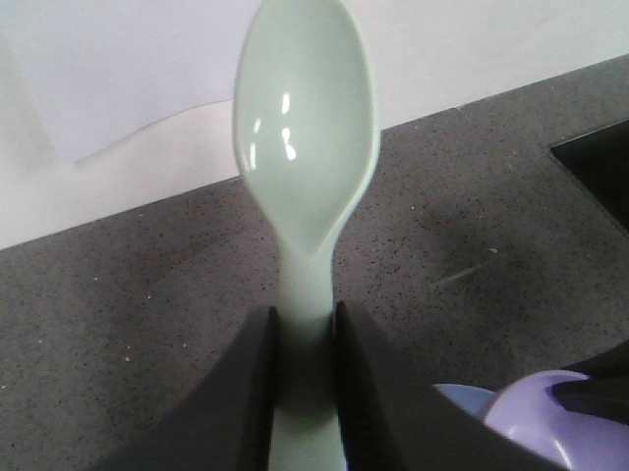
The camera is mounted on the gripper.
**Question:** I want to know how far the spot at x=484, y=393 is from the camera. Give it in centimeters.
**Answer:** The camera is 39.1 centimeters from the spot at x=484, y=393.

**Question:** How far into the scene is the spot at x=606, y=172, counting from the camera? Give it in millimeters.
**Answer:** The spot at x=606, y=172 sits about 574 millimeters away.

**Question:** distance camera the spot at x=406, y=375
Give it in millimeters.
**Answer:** About 84 millimeters.

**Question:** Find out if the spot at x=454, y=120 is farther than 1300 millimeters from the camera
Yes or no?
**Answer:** no

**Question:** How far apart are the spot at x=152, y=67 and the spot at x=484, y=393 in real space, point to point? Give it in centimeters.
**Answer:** 36.7 centimeters or so.

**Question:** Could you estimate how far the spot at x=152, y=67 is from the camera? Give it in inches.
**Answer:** Close to 14.9 inches.

